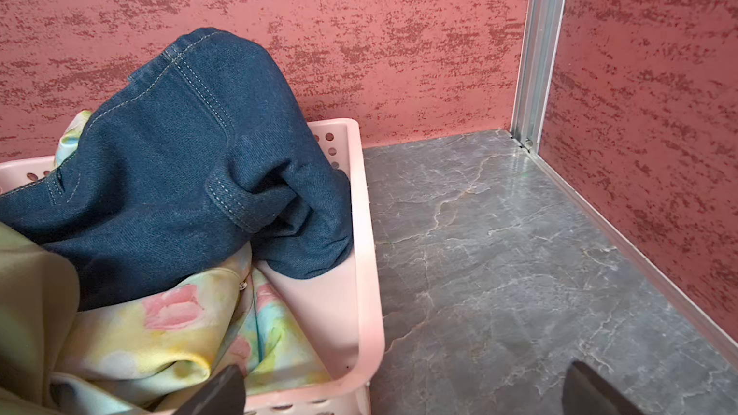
The gap from the gripper tips to the cloth located at x=197, y=170 is around 254 mm.
